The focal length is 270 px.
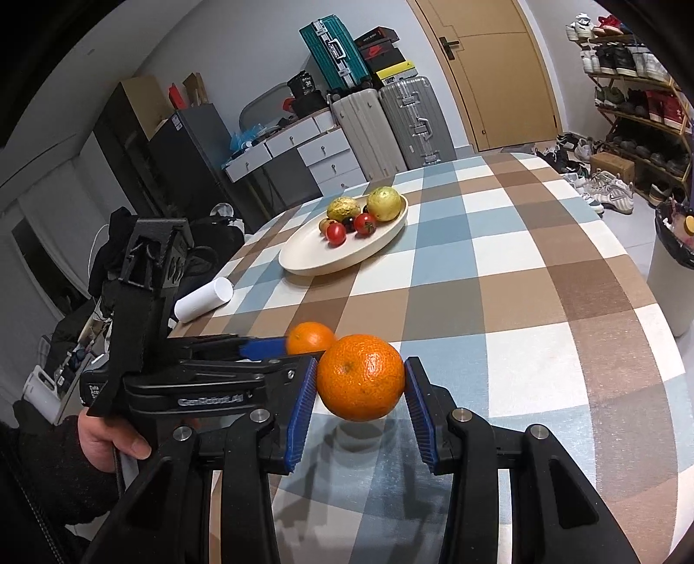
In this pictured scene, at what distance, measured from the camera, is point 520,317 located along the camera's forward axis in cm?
17.9

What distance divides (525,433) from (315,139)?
2.032 meters

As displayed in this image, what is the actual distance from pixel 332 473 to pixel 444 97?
2.459 meters

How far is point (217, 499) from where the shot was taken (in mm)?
145

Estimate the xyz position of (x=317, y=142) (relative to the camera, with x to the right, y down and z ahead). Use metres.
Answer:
(-0.305, -1.140, 1.666)

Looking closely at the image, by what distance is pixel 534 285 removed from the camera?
0.635 ft

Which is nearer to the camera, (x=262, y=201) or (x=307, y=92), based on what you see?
(x=307, y=92)

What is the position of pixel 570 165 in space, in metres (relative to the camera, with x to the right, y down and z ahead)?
(1.259, -0.800, 1.057)

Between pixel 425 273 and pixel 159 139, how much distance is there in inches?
105.21

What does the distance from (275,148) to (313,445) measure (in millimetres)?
2077

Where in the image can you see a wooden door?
[489,70]

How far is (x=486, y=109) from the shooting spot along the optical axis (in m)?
1.658

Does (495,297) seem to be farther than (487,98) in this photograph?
No

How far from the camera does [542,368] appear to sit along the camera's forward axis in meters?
0.142

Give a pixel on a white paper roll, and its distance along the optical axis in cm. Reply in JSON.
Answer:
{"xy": [202, 300], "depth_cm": 40.2}

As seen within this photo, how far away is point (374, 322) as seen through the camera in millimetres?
243

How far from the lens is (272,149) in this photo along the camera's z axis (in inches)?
67.55

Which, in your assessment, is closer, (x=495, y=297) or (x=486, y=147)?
(x=495, y=297)

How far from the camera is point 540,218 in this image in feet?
0.825
